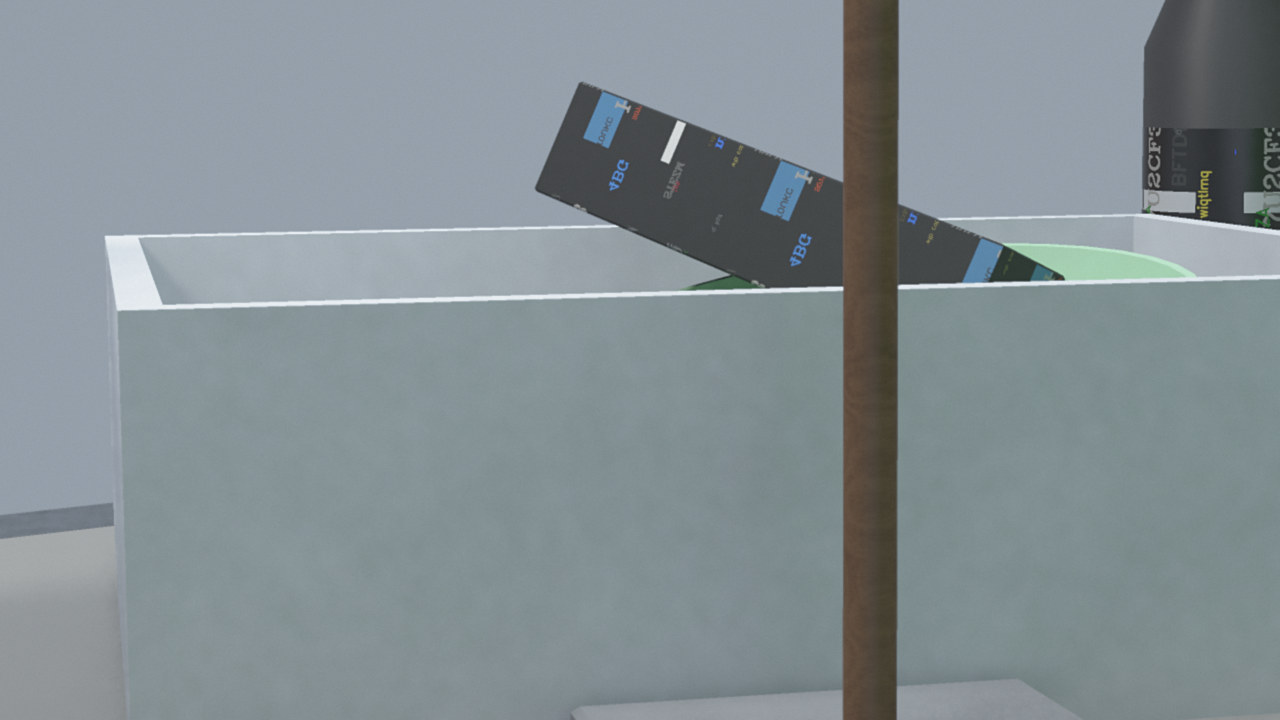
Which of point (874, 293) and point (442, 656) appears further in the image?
point (442, 656)

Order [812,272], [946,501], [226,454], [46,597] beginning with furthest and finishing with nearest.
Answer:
[46,597]
[812,272]
[946,501]
[226,454]

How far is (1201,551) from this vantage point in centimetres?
69.5

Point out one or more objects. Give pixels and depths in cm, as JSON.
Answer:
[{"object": "box", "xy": [741, 203], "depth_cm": 83.9}]

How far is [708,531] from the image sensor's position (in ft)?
2.18

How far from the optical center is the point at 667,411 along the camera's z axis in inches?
25.95

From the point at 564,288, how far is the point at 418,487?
11.97 inches

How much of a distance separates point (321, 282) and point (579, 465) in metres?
0.29

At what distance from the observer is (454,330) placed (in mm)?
645

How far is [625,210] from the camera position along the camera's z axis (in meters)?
0.86

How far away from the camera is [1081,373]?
68.2 centimetres

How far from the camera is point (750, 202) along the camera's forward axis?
0.84 metres

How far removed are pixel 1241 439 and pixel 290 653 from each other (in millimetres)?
261

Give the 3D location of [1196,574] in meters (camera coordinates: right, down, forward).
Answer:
(0.151, 0.058, 0.696)

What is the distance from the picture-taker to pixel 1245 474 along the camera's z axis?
0.69 metres

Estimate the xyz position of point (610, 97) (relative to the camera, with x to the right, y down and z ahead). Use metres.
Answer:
(-0.010, -0.090, 0.878)

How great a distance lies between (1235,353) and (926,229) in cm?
13.4

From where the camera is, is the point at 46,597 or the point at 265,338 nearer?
the point at 265,338
